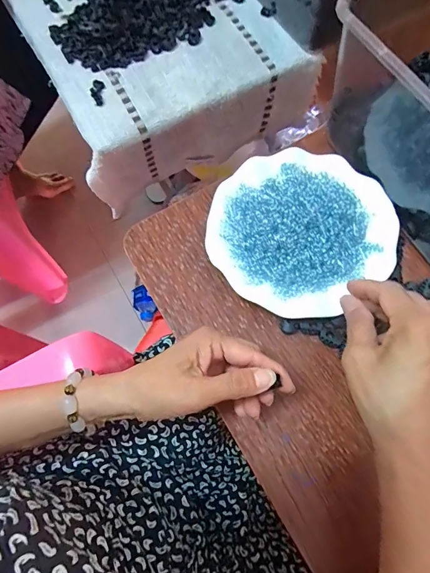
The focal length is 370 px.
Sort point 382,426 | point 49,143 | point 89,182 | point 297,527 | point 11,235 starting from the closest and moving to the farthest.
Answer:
point 382,426 → point 297,527 → point 89,182 → point 11,235 → point 49,143

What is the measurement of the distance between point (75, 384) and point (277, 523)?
0.357m

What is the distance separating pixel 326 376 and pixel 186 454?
0.209m

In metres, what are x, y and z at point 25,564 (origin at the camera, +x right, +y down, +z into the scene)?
(-0.103, 0.151, 0.202)

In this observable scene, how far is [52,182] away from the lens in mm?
989

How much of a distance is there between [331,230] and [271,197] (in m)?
0.067

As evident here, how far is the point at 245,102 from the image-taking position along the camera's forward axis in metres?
0.532

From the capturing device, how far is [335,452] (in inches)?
12.83

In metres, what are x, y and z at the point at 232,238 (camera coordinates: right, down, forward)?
(0.018, -0.048, 0.370)

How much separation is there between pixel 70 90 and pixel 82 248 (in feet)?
2.492

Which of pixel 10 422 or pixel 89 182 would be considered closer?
pixel 10 422

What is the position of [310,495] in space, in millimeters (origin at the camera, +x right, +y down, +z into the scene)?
(82, 179, 318)

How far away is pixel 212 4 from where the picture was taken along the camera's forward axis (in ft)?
1.790

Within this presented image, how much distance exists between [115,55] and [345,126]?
32.6cm

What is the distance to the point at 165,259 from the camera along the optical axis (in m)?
0.396

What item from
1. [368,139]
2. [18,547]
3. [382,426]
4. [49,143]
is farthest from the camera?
[49,143]

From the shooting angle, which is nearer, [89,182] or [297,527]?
[297,527]

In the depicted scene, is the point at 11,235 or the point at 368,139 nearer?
the point at 368,139

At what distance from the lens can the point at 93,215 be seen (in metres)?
1.105

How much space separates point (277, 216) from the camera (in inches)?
14.09

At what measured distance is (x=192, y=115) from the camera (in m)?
0.501

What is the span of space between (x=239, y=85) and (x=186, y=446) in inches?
18.59

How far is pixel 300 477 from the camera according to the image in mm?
322
